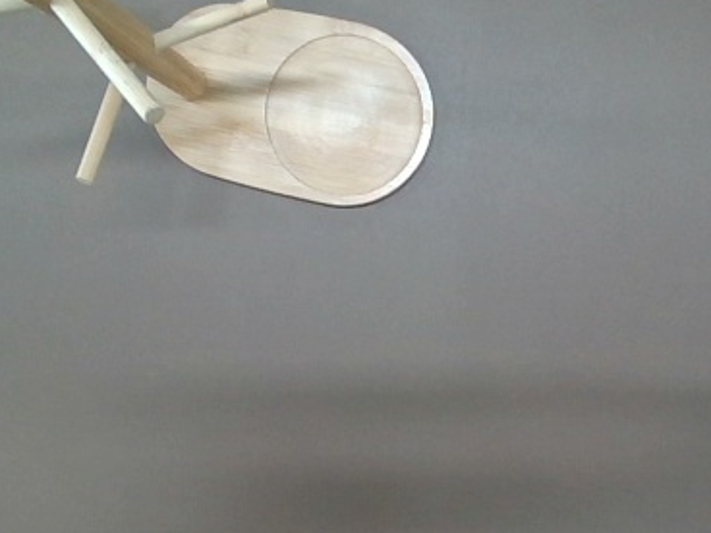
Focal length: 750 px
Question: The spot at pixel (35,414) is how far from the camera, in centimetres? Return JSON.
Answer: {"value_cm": 62.2}

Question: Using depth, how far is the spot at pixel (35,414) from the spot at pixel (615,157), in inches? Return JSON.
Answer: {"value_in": 20.1}

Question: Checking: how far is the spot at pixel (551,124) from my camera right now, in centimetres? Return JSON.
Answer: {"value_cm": 58.7}

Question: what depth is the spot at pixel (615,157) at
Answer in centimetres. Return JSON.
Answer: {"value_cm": 58.5}

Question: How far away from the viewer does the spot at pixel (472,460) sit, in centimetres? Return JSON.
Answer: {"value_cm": 60.2}

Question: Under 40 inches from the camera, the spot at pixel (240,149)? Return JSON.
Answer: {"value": true}

